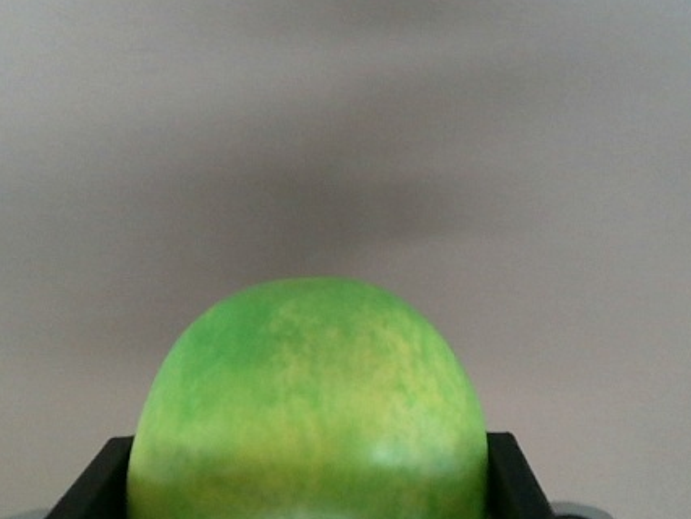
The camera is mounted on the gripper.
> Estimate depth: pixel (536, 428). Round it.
Somewhere near 41 centimeters.
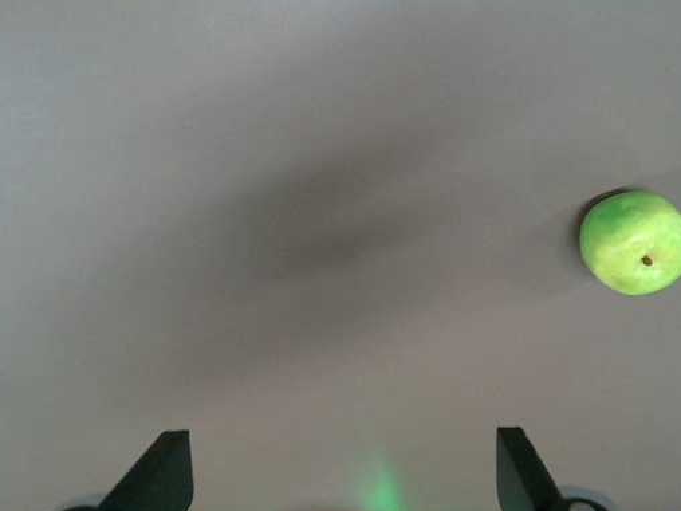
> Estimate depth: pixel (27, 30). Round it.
Somewhere near 39 centimeters.
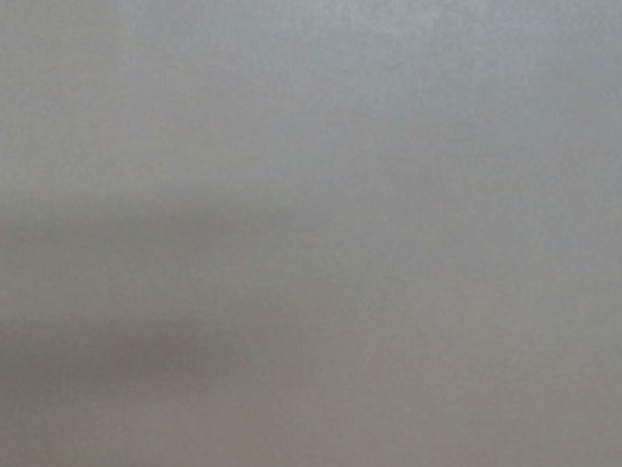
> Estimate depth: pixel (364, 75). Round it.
Somewhere near 61 centimeters.
